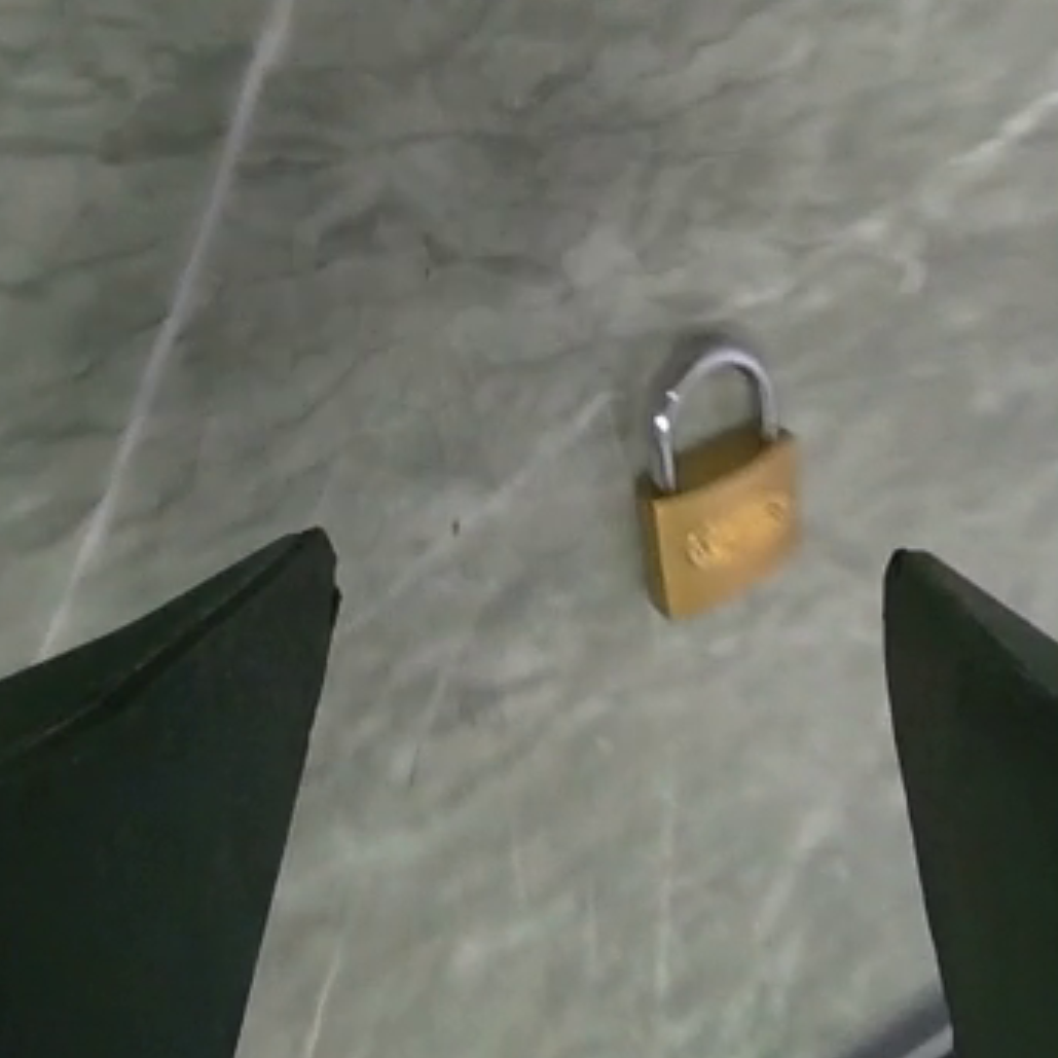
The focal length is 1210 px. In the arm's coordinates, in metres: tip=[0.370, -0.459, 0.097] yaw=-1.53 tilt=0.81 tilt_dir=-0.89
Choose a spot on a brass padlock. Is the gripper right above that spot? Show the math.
Brass padlock: pixel (717, 501)
Spot straight below the gripper: (345, 387)
Error right in the picture ≈ 0.071 m
Error up in the picture ≈ -0.039 m
Picture right, in the arm's axes = (cos(yaw), sin(yaw)) = (cos(-1.53), sin(-1.53)) = (0.041, -0.999)
Picture up, in the arm's axes = (-sin(yaw), cos(yaw)) = (0.999, 0.041)
Move = error right × picture right + error up × picture up = 0.071 × (0.041, -0.999) + (-0.039) × (0.999, 0.041) = (-0.036, -0.073) m
Target = tip + move = (0.370, -0.459) + (-0.036, -0.073) = (0.334, -0.532) m
Distance to move = √((-0.036)² + (-0.073)²) = 0.081 m
Lined up (within 0.02 m)? 0.081 ≥ 0.02, so no
